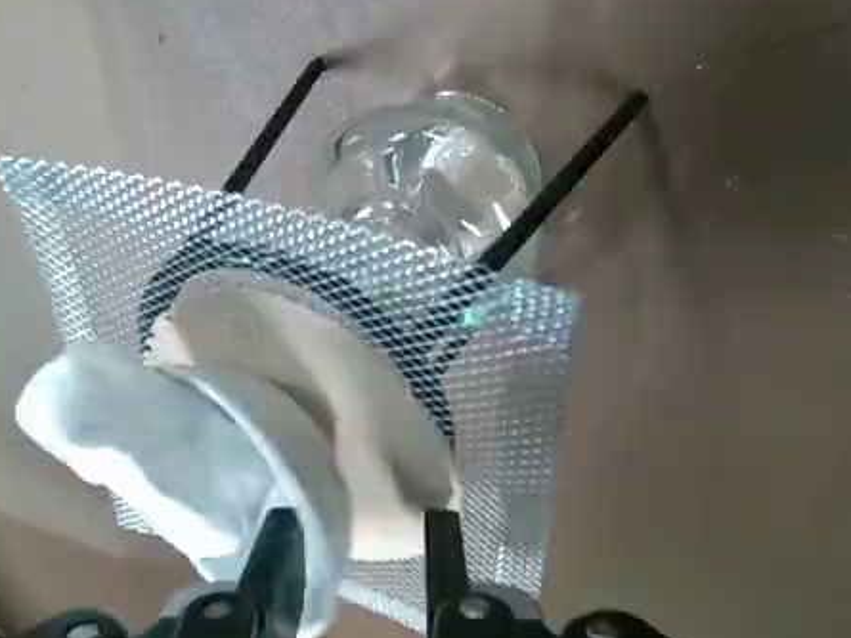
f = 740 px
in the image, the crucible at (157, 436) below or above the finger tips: above
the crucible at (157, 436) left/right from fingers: left: 4.1 centimeters
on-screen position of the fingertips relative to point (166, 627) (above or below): above
